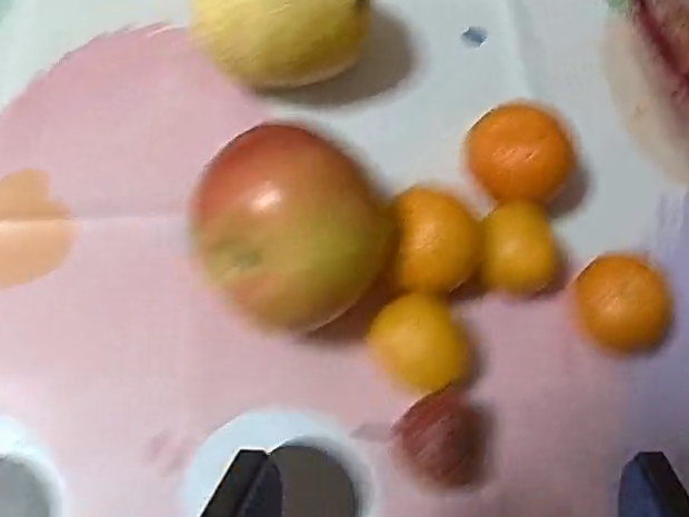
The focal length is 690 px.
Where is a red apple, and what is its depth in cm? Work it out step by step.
Position in the image: (293, 229)
Edge pixels: (216, 154), (359, 297)
Size in pixels = √((359 − 216)² + (297 − 154)²) = 202 px
True size ≈ 6.6 cm
Distance = focal length × true size / size in pixels = 690 × 6.6 / 202 = 22.5 cm
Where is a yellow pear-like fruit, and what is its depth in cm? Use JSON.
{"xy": [276, 13], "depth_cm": 23.5}
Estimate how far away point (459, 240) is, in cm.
24.3
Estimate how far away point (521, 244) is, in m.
0.255
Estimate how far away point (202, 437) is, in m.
0.231
